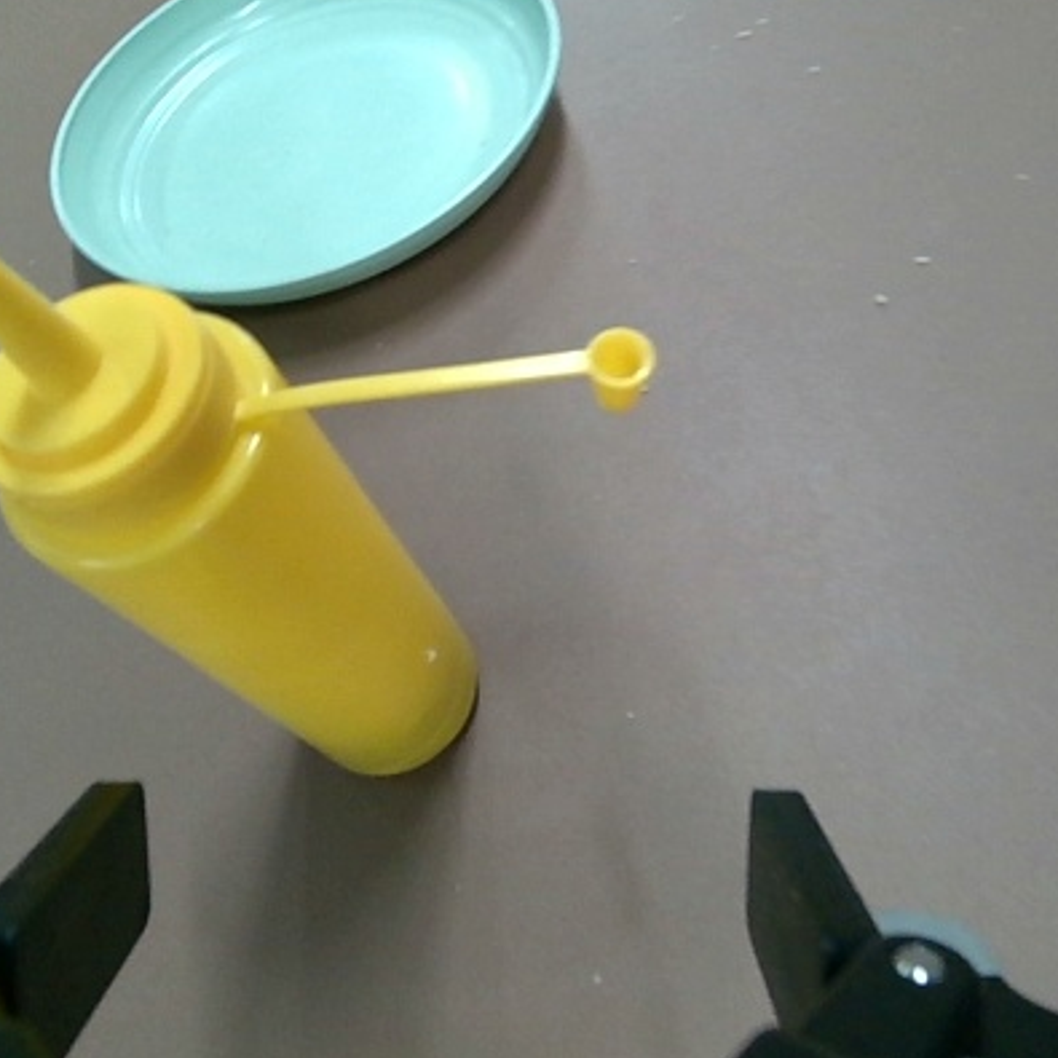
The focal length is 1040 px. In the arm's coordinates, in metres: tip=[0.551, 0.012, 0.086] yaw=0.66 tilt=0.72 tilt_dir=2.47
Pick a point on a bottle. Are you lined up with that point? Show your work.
Bottle: at (231, 537)
Spot straight below the gripper: (560, 903)
Offset right in the picture ≈ -0.026 m
Offset up in the picture ≈ 0.034 m
Picture right, in the arm's axes = (cos(yaw), sin(yaw)) = (cos(0.66), sin(0.66)) = (0.790, 0.613)
Picture up, in the arm's axes = (-sin(yaw), cos(yaw)) = (-0.613, 0.790)
Move = offset right × picture right + offset up × picture up = -0.026 × (0.790, 0.613) + 0.034 × (-0.613, 0.790) = (-0.041, 0.011) m
Goal = tip + move = (0.551, 0.012) + (-0.041, 0.011) = (0.510, 0.023) m
Distance to move = √((-0.041)² + 0.011²) = 0.042 m
Lined up (within 0.02 m)? 0.042 ≥ 0.02, so no
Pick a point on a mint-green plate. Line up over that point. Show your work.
Mint-green plate: at (314, 111)
Spot straight below the gripper: (560, 903)
Offset right in the picture ≈ -0.087 m
Offset up in the picture ≈ 0.293 m
Picture right, in the arm's axes = (cos(yaw), sin(yaw)) = (cos(0.66), sin(0.66)) = (0.790, 0.613)
Picture up, in the arm's axes = (-sin(yaw), cos(yaw)) = (-0.613, 0.790)
Move = offset right × picture right + offset up × picture up = -0.087 × (0.790, 0.613) + 0.293 × (-0.613, 0.790) = (-0.248, 0.178) m
Goal = tip + move = (0.551, 0.012) + (-0.248, 0.178) = (0.303, 0.190) m
Distance to move = √((-0.248)² + 0.178²) = 0.305 m
Lined up before the move (within 0.02 m)? 0.305 ≥ 0.02, so no
